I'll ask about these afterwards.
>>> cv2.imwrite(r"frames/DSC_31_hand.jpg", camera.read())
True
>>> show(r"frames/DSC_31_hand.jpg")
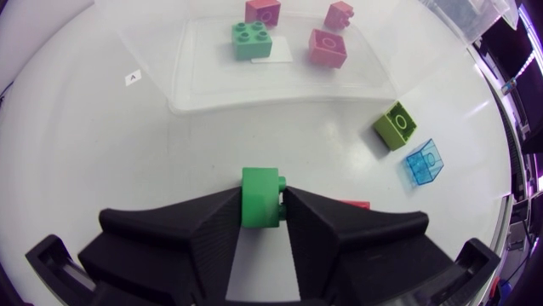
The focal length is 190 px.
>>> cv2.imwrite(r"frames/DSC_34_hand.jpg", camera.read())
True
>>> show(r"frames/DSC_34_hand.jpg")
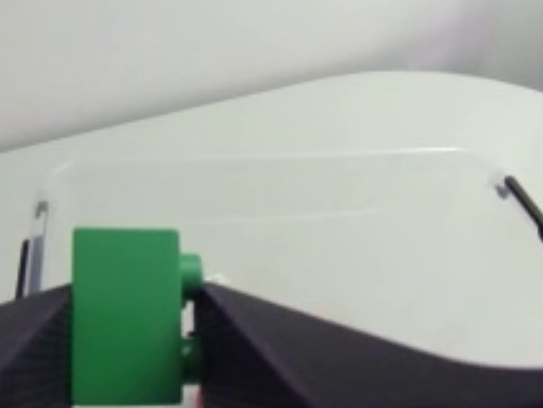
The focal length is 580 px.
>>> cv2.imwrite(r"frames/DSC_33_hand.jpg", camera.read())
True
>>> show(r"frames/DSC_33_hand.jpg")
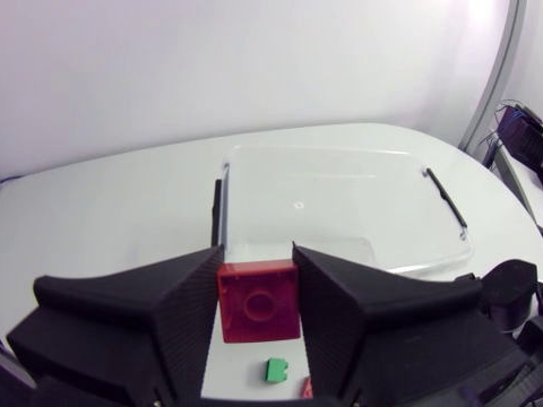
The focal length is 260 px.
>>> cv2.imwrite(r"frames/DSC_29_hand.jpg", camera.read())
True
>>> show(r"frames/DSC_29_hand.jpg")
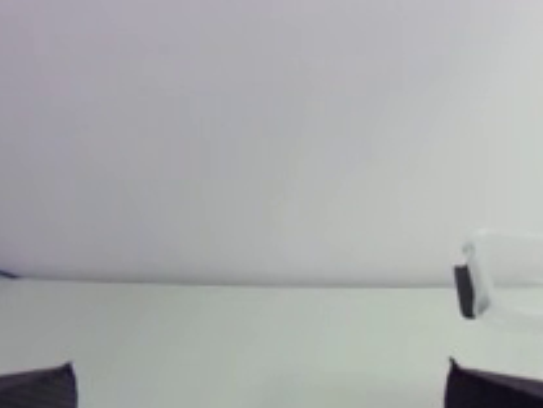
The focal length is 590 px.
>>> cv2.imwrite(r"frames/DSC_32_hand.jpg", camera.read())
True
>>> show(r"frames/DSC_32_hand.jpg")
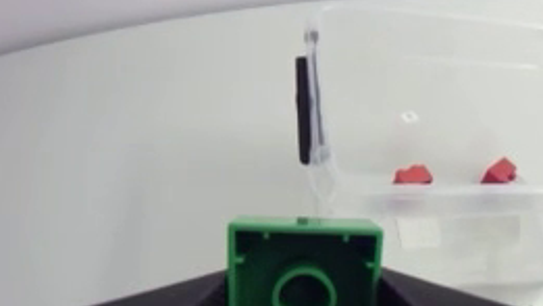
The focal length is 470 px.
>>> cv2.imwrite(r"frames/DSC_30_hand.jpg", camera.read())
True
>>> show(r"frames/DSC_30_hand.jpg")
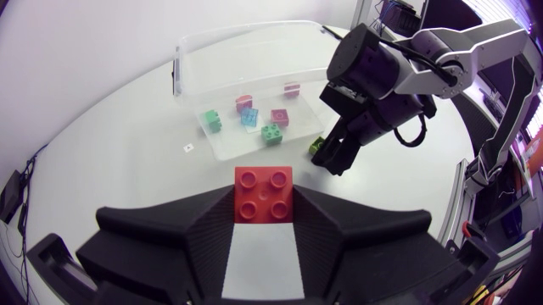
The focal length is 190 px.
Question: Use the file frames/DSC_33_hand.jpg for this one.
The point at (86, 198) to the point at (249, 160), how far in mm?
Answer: 380

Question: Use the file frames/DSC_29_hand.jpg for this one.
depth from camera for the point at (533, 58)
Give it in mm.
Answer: 770

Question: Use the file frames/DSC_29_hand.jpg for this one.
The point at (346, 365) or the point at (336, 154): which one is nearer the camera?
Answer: point at (346, 365)

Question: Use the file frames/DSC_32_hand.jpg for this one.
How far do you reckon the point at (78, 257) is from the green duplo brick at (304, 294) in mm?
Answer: 361

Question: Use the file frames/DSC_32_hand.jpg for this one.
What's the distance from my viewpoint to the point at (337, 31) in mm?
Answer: 364

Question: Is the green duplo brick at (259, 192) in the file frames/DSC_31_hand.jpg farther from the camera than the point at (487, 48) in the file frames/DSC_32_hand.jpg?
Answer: no

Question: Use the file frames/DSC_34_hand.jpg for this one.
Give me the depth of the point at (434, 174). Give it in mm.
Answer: 383

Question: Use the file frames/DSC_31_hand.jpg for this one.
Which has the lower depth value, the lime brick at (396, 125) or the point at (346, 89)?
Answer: lime brick at (396, 125)

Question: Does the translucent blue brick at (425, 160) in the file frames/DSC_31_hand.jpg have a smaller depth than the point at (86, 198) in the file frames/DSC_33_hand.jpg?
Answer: yes

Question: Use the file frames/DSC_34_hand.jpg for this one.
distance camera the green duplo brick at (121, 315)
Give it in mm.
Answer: 97

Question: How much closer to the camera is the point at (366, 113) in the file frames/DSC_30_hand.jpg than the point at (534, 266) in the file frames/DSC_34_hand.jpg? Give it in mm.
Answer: 111

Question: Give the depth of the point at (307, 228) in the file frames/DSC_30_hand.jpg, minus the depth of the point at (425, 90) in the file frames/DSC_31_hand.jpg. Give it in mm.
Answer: -125

